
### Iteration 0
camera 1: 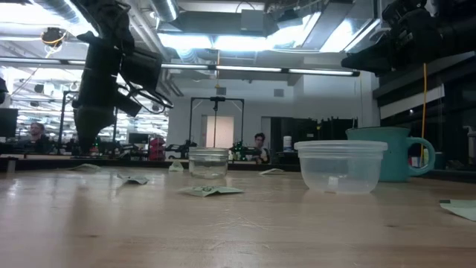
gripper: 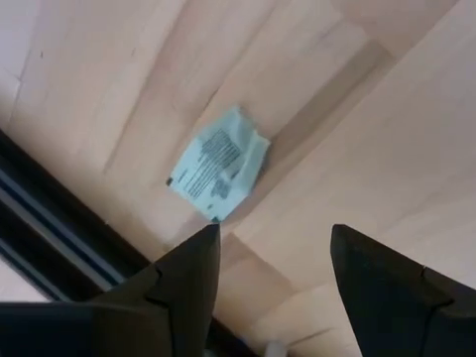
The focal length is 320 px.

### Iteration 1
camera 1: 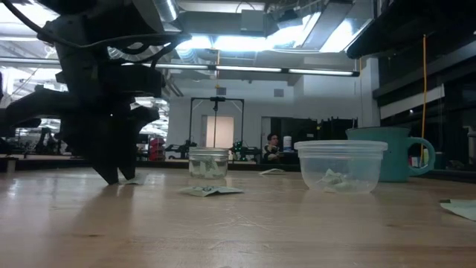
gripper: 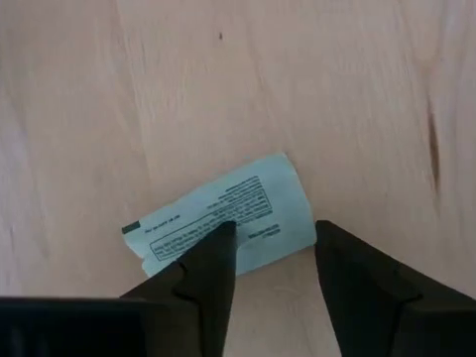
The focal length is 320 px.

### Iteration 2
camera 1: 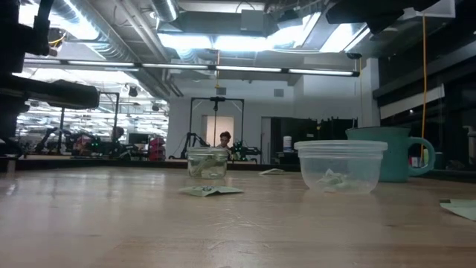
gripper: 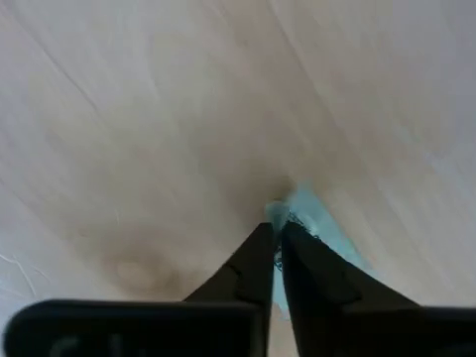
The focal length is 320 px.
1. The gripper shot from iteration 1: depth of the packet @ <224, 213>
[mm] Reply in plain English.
113 mm from the camera.
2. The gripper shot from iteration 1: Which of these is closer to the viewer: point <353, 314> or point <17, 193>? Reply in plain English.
Point <353, 314> is closest.
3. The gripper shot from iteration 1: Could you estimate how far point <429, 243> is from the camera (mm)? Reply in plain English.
Depth: 107 mm.
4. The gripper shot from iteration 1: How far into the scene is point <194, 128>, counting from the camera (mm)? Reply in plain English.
117 mm from the camera.
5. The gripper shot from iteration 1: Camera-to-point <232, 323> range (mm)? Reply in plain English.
Roughly 115 mm from the viewpoint.
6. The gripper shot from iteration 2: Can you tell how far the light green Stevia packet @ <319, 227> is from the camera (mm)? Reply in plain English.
The light green Stevia packet @ <319, 227> sits about 116 mm away.
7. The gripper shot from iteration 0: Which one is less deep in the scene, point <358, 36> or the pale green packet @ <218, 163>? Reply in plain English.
Looks like point <358, 36>.
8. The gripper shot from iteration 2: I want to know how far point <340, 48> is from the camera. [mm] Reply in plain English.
Approximately 94 mm.
